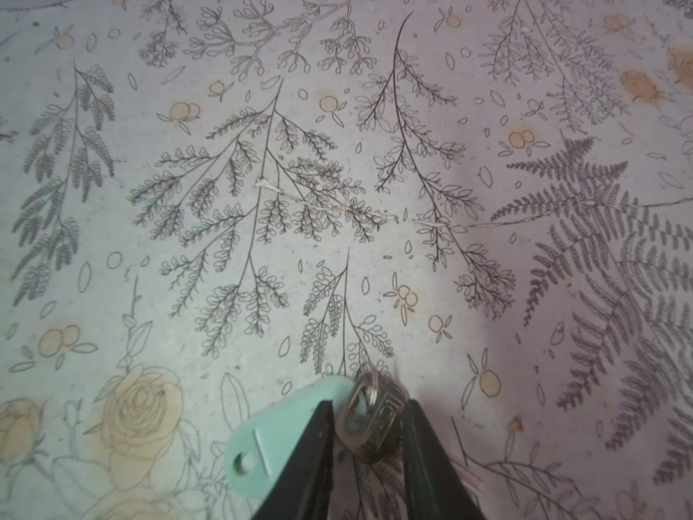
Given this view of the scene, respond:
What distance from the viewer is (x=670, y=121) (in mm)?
139

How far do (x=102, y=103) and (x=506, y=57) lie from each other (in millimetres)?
204

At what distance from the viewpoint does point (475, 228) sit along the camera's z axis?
4.84 inches

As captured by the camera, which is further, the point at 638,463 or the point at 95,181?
the point at 95,181

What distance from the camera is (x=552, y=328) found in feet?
0.363

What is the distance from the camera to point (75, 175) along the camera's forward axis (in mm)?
133

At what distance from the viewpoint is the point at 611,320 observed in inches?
4.37

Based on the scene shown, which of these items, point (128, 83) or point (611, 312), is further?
point (128, 83)

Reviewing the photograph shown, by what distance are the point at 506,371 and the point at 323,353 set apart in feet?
0.227

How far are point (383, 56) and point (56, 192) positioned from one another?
16.0cm

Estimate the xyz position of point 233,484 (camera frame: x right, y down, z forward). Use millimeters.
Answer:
(-36, 68, 99)

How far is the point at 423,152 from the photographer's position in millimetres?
134

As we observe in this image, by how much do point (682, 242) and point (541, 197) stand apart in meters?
0.065

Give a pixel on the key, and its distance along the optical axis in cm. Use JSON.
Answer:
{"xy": [375, 428], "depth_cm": 9.7}

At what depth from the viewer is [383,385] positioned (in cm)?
10.3

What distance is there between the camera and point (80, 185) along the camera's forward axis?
13.1cm

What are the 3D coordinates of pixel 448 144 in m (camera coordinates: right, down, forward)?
(0.049, -0.052, 0.135)
